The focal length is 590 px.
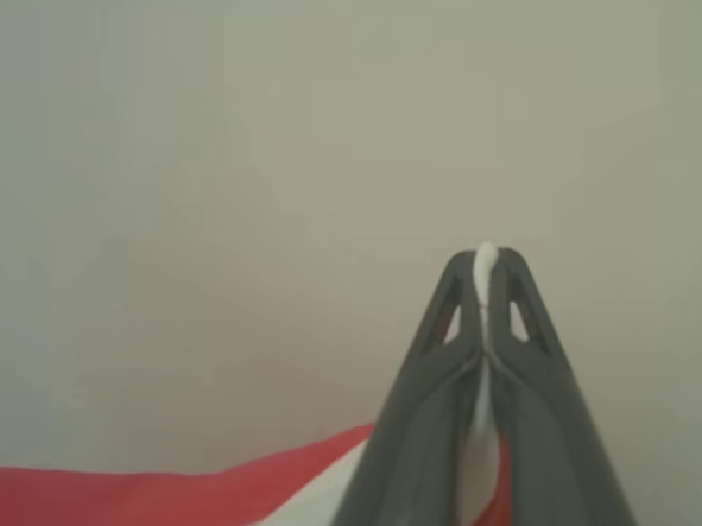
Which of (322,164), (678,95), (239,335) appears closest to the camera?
(678,95)

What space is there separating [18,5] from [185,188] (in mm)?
109

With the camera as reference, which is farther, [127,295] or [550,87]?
[127,295]

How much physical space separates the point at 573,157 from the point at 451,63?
0.216 ft

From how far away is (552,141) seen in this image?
0.788 ft

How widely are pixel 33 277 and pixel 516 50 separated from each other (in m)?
0.296

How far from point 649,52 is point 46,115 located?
0.942ft

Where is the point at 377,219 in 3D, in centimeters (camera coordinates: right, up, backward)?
(1.3, 2.1, -28.6)

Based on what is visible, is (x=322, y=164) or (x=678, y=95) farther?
(x=322, y=164)

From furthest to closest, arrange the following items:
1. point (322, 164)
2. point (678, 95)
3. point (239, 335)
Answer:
1. point (239, 335)
2. point (322, 164)
3. point (678, 95)

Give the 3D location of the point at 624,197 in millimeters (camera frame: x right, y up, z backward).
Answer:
(119, 29, -238)

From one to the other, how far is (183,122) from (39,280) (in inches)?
5.56

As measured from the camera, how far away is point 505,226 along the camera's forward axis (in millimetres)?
263

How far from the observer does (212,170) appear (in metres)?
0.307

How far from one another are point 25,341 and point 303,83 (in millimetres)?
251

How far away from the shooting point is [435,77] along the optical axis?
0.249m

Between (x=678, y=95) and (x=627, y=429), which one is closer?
(x=678, y=95)

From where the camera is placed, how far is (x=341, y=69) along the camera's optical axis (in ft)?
0.864

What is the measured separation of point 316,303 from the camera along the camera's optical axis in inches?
12.52

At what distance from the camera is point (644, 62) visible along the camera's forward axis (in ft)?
0.703

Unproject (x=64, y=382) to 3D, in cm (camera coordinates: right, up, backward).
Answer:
(-17.0, -7.3, -41.0)

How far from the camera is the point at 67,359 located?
0.401 m

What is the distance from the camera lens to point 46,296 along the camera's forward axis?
38.1 centimetres
